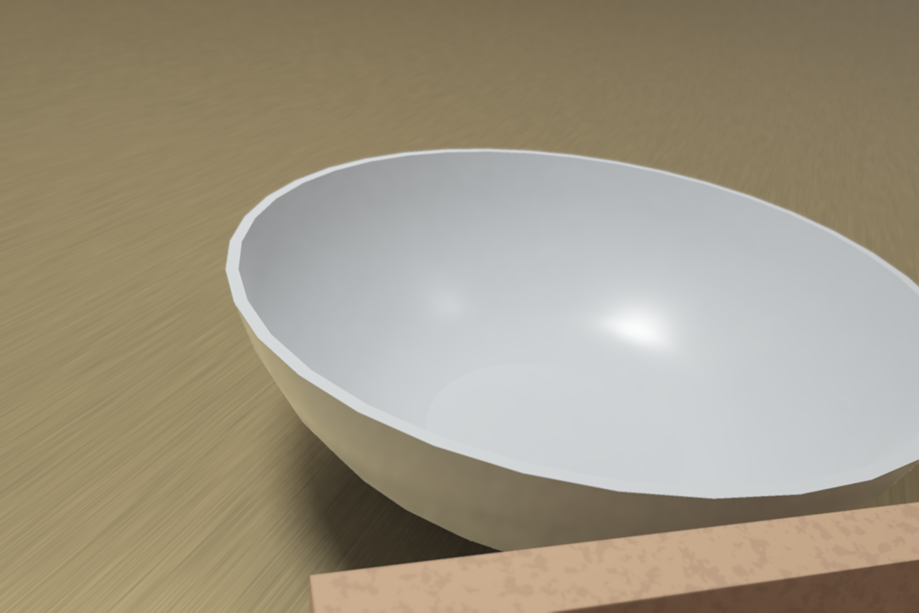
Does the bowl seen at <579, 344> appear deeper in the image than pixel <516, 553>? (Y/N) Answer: Y
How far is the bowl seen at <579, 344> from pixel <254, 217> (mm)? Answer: ~128 mm
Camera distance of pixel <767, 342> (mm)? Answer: ~271 mm
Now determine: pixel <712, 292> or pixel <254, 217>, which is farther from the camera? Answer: Pixel <712, 292>
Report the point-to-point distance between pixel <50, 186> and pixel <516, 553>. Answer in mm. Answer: ~362 mm
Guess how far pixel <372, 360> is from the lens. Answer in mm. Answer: ~263 mm
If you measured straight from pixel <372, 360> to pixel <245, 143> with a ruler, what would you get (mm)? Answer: ~264 mm
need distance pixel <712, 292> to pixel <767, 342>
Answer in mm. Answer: ~29 mm
